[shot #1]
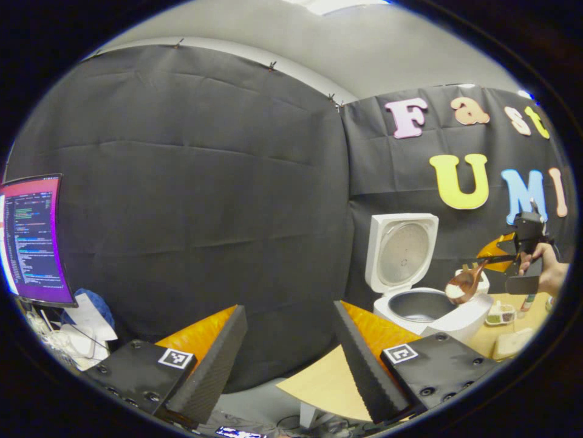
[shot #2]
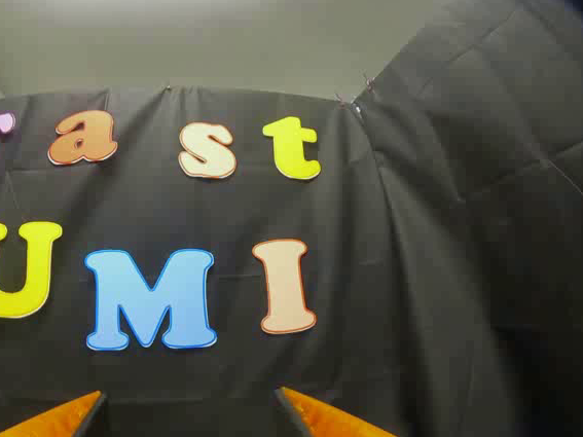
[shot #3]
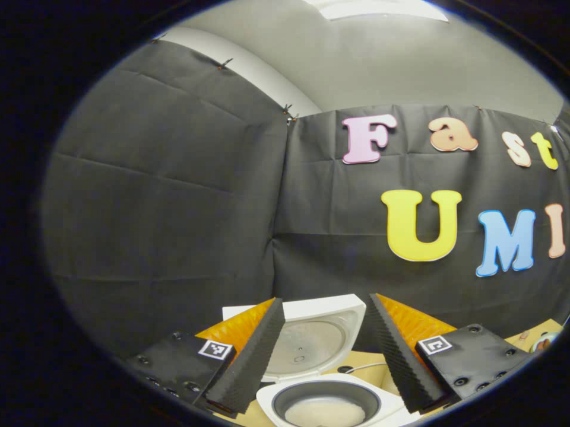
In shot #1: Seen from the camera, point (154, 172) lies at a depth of 52.8 cm.
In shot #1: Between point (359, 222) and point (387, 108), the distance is 94.3 cm.
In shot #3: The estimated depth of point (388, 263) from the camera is 65.5 cm.
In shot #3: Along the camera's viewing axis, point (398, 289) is 59.9 cm out.
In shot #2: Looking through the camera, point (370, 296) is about 95.8 cm away.
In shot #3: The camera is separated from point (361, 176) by 81.4 cm.
